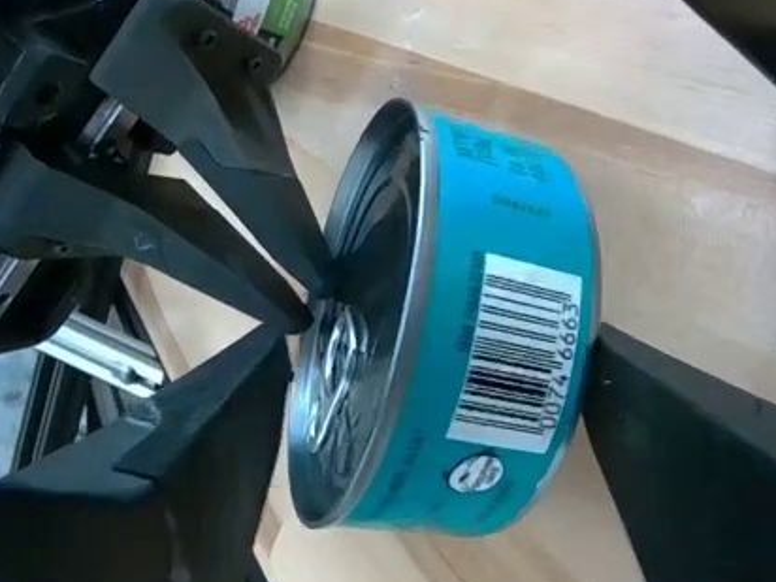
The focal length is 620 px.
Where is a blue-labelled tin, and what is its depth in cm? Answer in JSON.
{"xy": [437, 387], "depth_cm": 9.3}
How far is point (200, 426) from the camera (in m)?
0.067
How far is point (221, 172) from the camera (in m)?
0.153
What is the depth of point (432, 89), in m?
0.185
